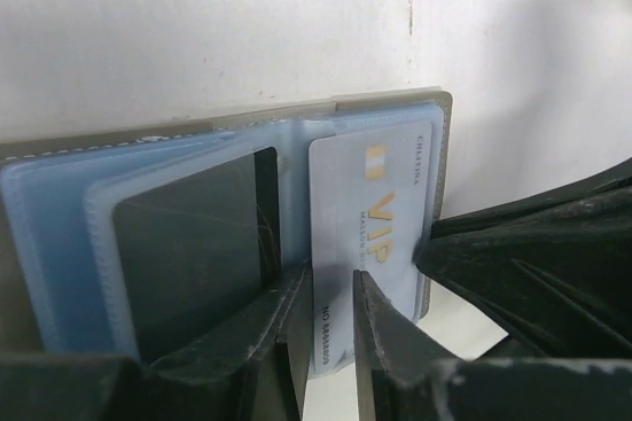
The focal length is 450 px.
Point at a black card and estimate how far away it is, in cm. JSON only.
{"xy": [197, 235], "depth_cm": 11.0}
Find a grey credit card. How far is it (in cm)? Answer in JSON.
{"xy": [368, 174], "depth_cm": 14.6}
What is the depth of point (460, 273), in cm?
16.9
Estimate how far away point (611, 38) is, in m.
0.26
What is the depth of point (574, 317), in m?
0.15
